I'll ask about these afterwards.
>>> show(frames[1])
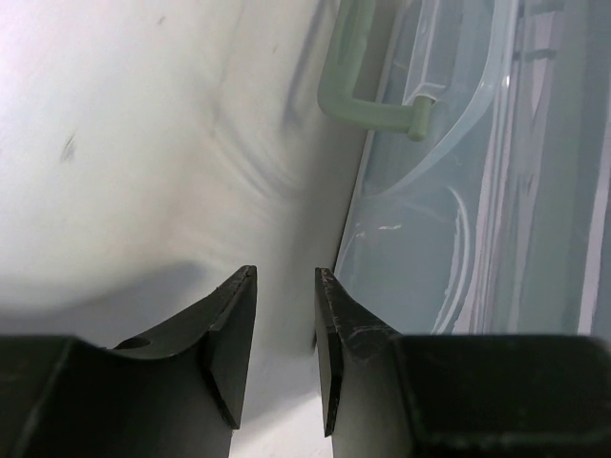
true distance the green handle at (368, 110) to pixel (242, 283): 141 millimetres.
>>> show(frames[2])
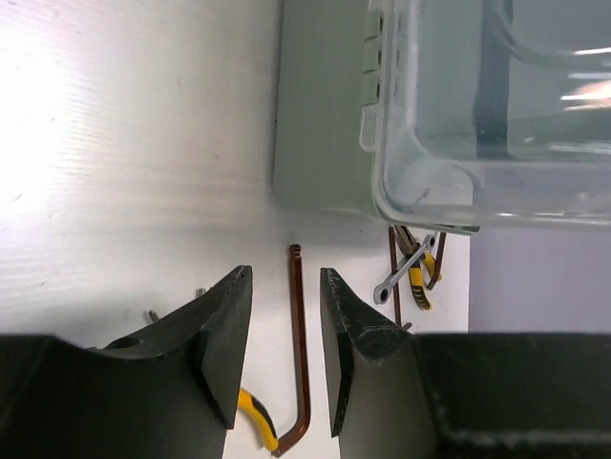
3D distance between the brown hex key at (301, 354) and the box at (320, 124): 198 millimetres.
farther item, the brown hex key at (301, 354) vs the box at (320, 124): The brown hex key.
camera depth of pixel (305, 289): 345 millimetres.
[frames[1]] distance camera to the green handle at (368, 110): 214 millimetres.
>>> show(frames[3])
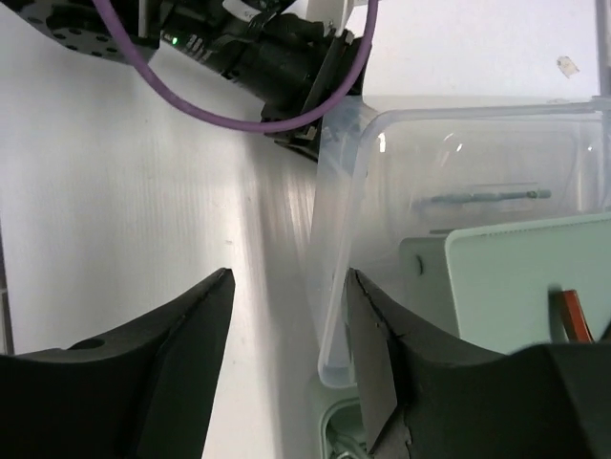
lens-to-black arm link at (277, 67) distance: 270 millimetres.
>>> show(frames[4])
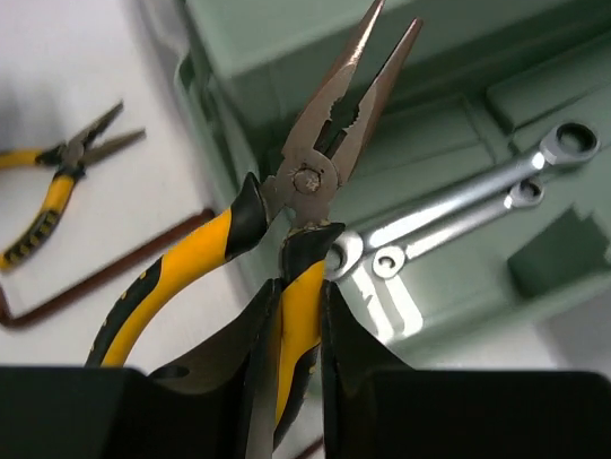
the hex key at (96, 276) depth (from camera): 334 millimetres.
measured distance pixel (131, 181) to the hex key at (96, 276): 81 millimetres.
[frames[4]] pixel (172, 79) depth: 397 millimetres.
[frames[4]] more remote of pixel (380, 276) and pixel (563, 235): Pixel (380, 276).
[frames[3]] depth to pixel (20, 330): 344 millimetres.
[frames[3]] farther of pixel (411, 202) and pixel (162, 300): Pixel (411, 202).
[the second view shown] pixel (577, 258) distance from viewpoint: 647 millimetres.
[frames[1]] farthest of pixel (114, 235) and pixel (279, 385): Pixel (279, 385).
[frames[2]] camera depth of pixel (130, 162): 222 millimetres.
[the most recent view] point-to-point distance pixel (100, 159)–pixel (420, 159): 260 millimetres.
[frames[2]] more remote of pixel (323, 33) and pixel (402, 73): Pixel (323, 33).
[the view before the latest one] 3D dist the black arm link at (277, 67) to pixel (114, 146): 191 millimetres.
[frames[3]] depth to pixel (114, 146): 359 millimetres.
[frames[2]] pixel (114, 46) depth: 212 millimetres.
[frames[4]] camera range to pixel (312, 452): 277 millimetres.
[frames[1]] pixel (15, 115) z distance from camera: 86 millimetres.
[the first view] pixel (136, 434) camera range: 49 millimetres.
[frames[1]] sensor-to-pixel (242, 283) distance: 119 millimetres.
